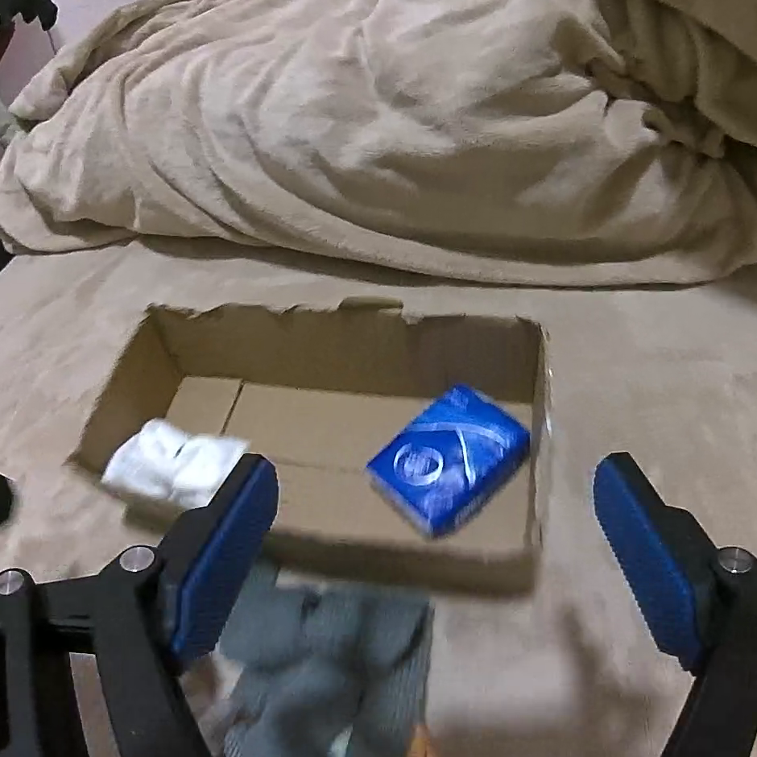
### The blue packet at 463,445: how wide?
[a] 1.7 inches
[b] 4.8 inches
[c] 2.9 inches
c

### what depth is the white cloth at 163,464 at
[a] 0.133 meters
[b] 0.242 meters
b

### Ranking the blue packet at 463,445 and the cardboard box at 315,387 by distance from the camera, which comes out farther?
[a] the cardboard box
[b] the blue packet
a

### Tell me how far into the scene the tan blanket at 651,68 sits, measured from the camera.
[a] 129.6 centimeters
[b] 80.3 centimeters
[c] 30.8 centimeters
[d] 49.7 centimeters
c

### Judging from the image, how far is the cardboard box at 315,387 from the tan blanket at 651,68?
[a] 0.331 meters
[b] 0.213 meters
a

